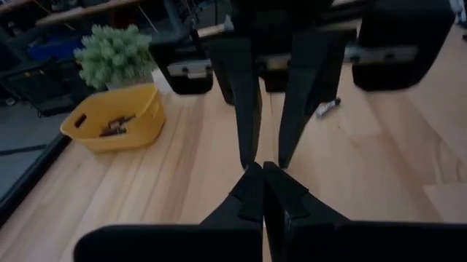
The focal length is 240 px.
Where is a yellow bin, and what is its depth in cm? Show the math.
Position in the image: (135, 100)
Endpoints: (62, 131), (162, 110)
Apparent span = sqrt((162 - 62)^2 + (131 - 110)^2) = 102 px
Physical span: about 16.2 cm
Depth = focal length * physical span / apparent span = 240 * 16.2 / 102 = 38.1 cm
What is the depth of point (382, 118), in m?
0.301
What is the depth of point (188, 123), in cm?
39.7
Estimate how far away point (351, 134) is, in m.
0.295
